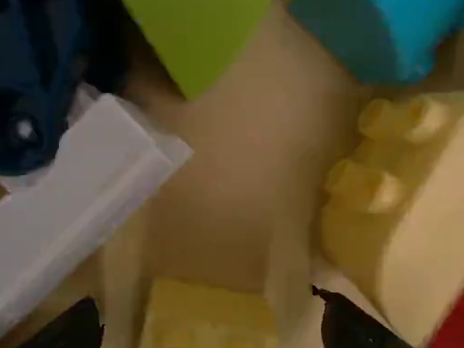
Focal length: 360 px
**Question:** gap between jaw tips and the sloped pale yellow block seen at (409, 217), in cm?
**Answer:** 5.4

